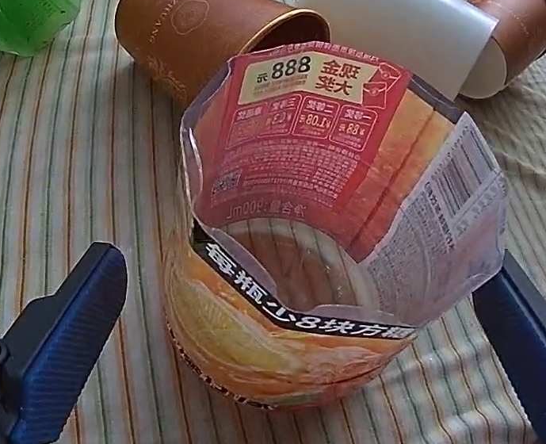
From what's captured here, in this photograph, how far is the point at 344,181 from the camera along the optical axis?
14.7cm

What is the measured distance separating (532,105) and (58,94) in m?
0.302

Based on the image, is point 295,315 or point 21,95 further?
point 21,95

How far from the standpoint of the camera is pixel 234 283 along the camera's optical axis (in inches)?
3.90

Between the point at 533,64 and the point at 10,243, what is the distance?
0.371m

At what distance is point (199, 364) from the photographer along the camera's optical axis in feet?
0.477

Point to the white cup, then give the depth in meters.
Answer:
(404, 17), 0.208 meters

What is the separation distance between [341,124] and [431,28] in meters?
0.109

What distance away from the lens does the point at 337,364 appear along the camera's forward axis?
0.115 metres

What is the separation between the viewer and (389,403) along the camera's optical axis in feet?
0.573

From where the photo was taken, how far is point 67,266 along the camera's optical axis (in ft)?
0.565

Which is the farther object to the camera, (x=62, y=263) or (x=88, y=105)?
(x=88, y=105)

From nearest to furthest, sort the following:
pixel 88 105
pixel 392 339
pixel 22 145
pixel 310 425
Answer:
pixel 392 339
pixel 310 425
pixel 22 145
pixel 88 105

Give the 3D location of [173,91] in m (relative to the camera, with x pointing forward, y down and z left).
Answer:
(0.196, -0.053, 0.042)

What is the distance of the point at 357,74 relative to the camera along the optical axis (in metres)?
0.124

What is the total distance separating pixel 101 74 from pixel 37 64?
35 millimetres

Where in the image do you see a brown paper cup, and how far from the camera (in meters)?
[206, 24], 0.175 meters

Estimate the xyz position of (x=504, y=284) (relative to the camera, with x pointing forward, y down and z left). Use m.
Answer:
(0.094, 0.015, -0.048)

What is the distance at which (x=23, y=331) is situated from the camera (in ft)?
0.267

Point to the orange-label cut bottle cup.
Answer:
[333, 254]
